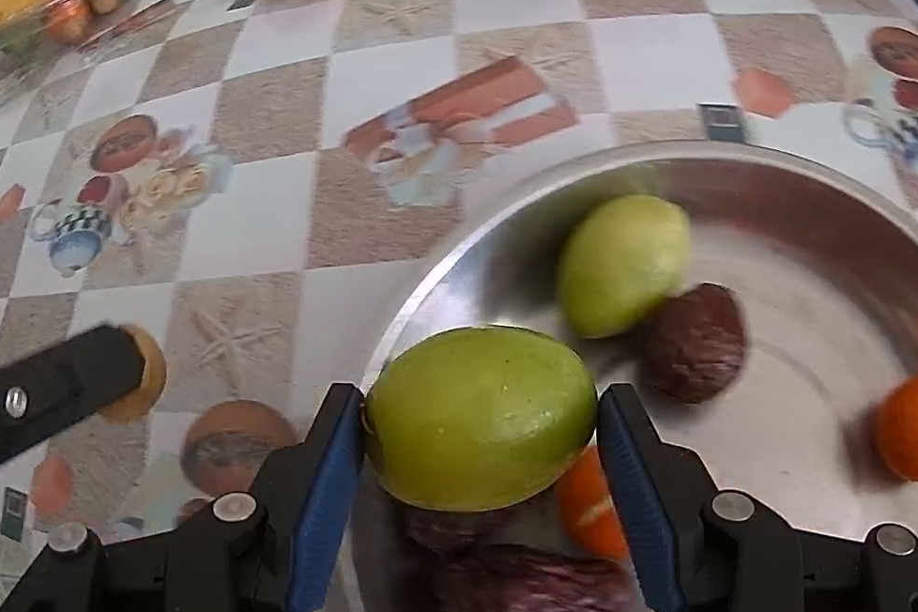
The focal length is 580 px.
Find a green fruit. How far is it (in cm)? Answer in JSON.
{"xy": [481, 420], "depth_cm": 10.5}
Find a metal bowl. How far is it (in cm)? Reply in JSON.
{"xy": [851, 301], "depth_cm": 17.8}
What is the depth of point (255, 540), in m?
0.07
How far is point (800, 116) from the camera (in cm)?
22.5
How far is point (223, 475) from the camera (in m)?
0.18
